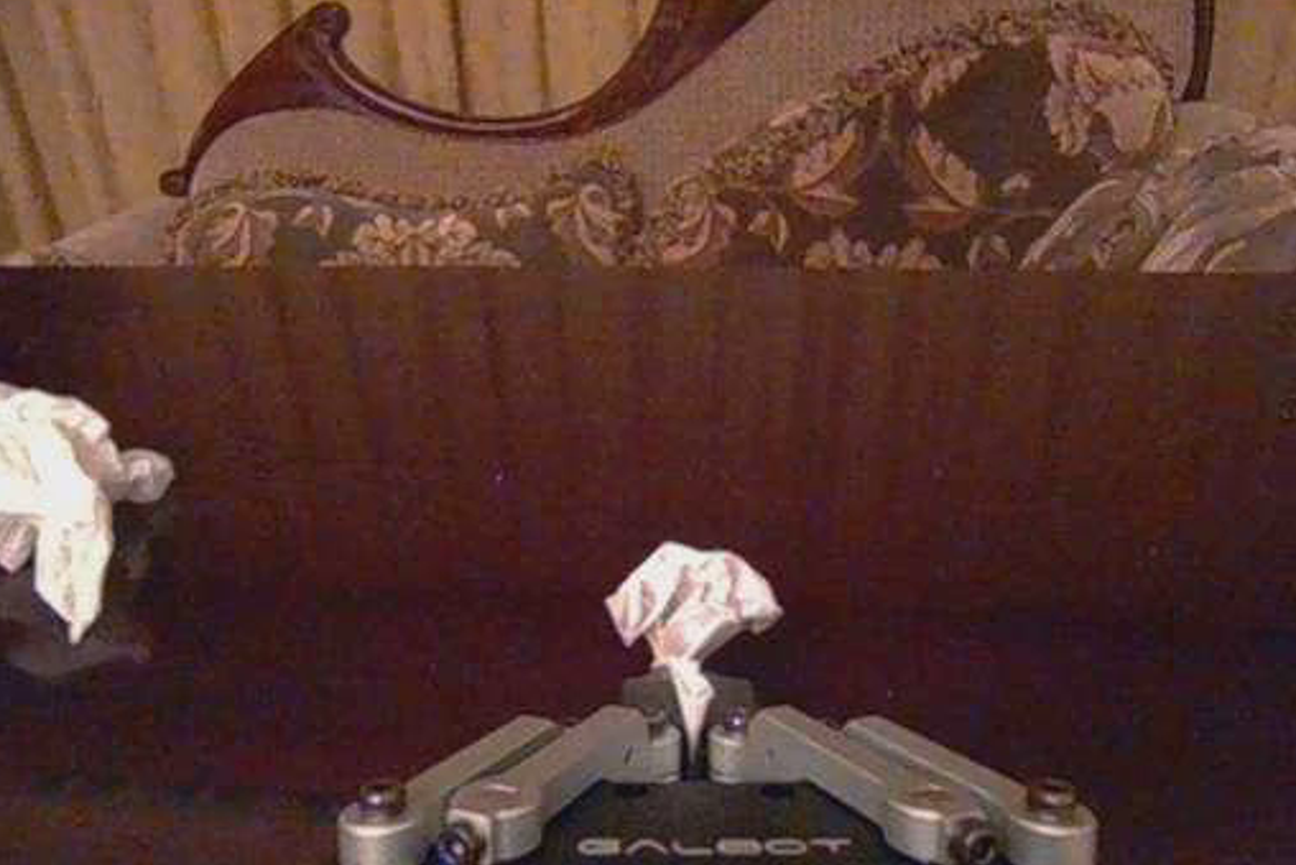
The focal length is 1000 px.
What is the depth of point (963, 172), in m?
1.31
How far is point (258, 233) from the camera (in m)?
1.48
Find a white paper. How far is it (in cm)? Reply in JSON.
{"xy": [39, 478], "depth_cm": 27.7}
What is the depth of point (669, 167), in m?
1.55
